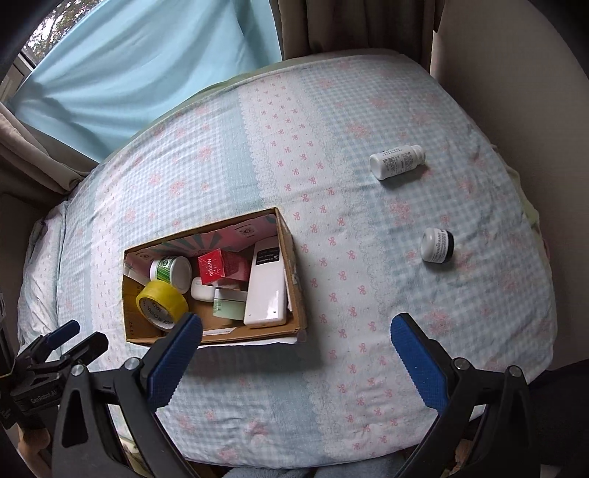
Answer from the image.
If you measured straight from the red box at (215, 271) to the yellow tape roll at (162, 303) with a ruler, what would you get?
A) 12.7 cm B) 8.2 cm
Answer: A) 12.7 cm
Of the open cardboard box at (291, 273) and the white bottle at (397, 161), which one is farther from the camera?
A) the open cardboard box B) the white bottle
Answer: B) the white bottle
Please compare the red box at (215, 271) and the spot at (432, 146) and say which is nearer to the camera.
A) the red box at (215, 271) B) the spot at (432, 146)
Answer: A) the red box at (215, 271)
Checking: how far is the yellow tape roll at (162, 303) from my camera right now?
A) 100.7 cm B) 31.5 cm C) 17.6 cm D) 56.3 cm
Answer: B) 31.5 cm
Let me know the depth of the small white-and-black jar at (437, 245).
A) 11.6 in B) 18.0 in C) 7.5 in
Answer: A) 11.6 in
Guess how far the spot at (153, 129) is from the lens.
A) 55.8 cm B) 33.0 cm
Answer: A) 55.8 cm
